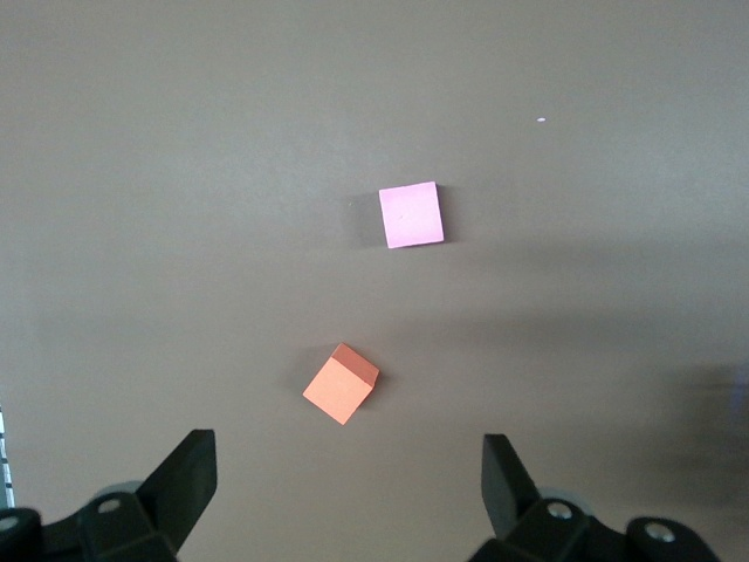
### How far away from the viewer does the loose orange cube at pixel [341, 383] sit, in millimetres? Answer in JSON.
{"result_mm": 517}

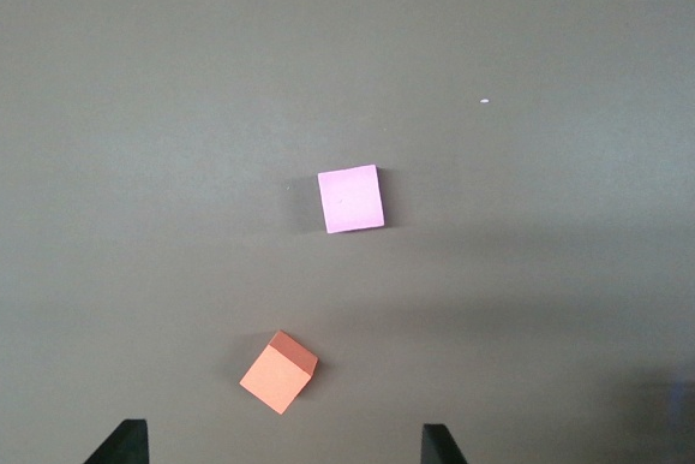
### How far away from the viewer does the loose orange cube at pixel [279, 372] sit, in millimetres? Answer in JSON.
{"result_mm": 516}

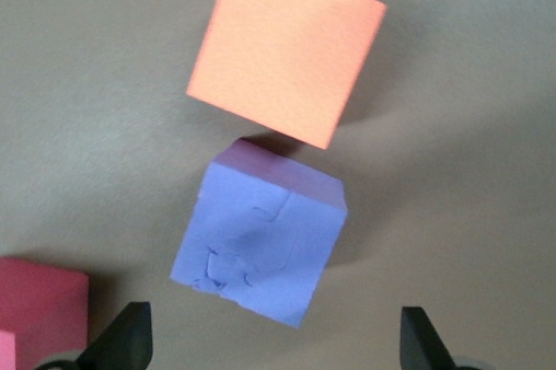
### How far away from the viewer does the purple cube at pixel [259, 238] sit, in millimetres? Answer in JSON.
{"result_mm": 181}

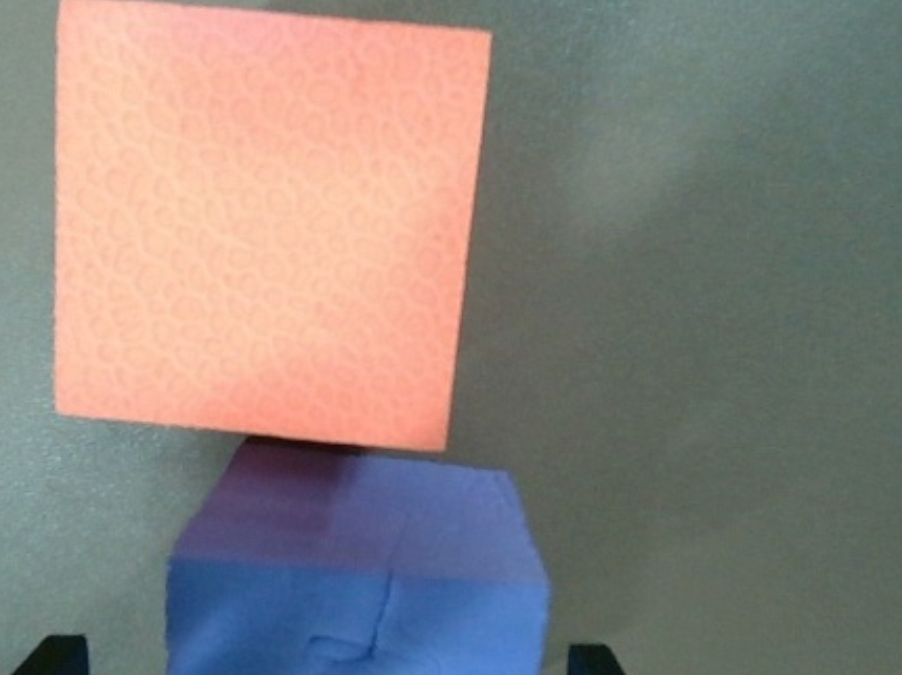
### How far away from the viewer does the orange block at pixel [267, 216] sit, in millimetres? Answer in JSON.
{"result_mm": 116}

